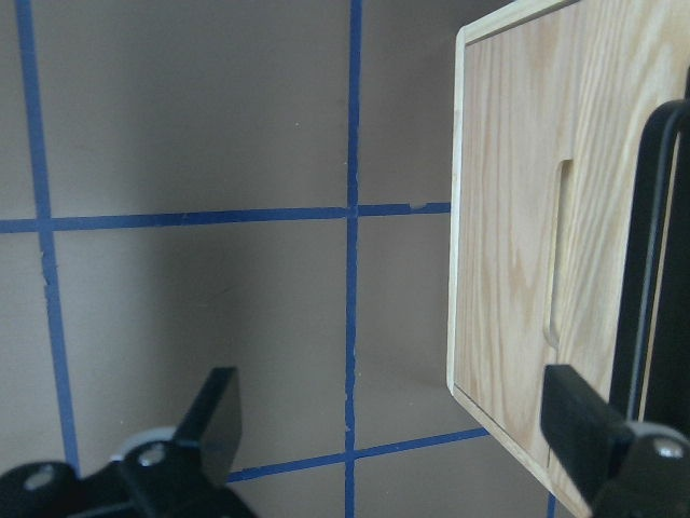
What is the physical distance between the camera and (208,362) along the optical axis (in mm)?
434

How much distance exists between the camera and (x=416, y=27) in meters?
0.425

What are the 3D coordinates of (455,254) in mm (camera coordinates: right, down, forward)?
(94, -3, 466)

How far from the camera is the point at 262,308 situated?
438mm

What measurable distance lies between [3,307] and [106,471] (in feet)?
1.159

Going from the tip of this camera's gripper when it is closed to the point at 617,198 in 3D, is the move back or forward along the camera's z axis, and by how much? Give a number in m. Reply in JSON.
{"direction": "forward", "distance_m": 0.114}

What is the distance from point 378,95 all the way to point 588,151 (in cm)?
19.3

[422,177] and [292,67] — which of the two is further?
[422,177]

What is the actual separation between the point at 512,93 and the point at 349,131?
135 millimetres

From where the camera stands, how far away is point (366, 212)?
1.463 ft

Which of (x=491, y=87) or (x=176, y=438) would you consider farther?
(x=491, y=87)

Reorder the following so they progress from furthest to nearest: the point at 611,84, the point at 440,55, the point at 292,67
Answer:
the point at 440,55, the point at 292,67, the point at 611,84

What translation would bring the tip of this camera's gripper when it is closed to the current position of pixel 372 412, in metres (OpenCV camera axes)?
(0.007, 0.112, 0.330)

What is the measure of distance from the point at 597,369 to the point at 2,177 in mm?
422

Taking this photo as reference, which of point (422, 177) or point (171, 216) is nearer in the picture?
point (171, 216)

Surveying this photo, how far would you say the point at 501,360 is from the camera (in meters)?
0.404

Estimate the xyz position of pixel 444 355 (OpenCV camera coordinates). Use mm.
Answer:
(90, 97, 499)

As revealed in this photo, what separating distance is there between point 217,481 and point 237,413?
32 mm

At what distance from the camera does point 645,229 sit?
0.711ft

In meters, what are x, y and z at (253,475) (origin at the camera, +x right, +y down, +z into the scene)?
(-0.093, 0.202, 0.468)

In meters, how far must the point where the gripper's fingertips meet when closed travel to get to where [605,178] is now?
0.196

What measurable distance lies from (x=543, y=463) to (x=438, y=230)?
8.35 inches

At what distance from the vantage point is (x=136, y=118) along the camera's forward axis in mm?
380

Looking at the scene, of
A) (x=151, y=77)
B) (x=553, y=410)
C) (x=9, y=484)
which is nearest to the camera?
(x=9, y=484)

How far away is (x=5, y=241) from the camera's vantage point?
1.222 feet

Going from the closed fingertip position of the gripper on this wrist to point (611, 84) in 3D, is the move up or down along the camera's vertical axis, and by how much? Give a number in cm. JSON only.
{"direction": "up", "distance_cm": 13.2}

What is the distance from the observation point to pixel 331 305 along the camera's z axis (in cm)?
45.5
